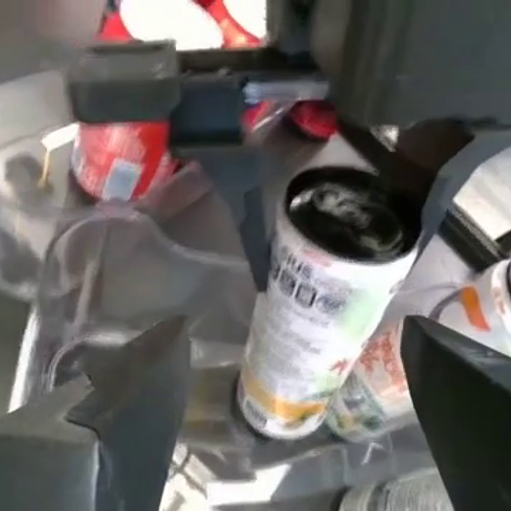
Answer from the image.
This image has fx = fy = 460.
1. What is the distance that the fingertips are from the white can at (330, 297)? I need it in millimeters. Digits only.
66
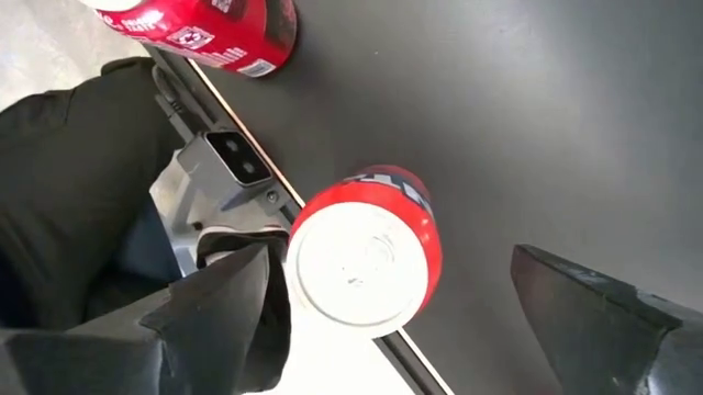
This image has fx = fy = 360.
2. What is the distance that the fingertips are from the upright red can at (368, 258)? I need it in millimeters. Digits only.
19
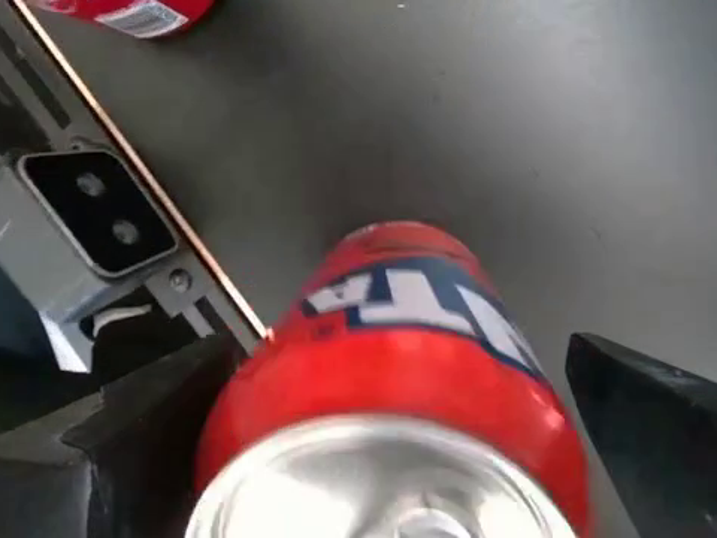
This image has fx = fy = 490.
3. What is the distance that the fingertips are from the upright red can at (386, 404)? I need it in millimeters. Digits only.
56
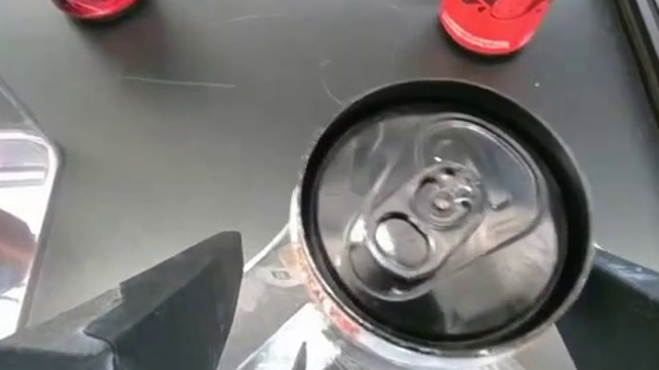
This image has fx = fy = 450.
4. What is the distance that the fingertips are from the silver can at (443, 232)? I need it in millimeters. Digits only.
32
